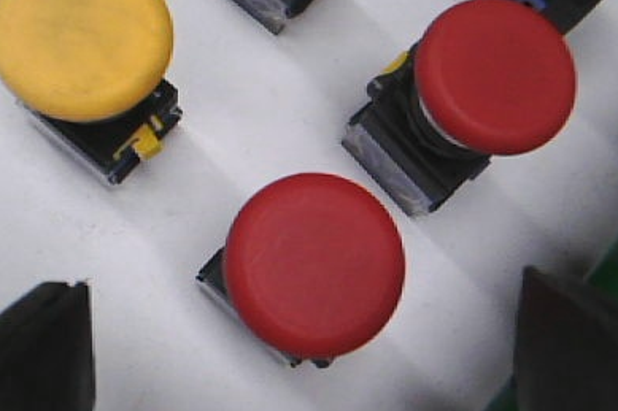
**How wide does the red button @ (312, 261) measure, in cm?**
3.8 cm

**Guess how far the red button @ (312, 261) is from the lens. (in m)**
0.161 m

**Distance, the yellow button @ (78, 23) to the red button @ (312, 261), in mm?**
70 mm

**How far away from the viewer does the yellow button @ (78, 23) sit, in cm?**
16.5 cm

